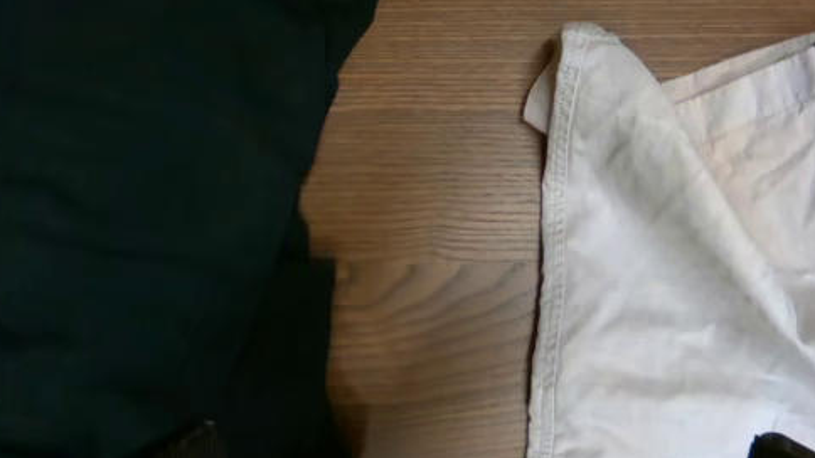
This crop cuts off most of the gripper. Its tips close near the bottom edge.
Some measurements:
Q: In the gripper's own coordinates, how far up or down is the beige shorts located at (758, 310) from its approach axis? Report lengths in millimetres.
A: down: 100
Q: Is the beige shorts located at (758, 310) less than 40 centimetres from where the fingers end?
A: Yes
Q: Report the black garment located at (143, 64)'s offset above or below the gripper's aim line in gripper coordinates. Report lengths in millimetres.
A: up: 39
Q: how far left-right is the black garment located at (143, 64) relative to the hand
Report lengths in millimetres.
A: left: 182
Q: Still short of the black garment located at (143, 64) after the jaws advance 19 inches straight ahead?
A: No
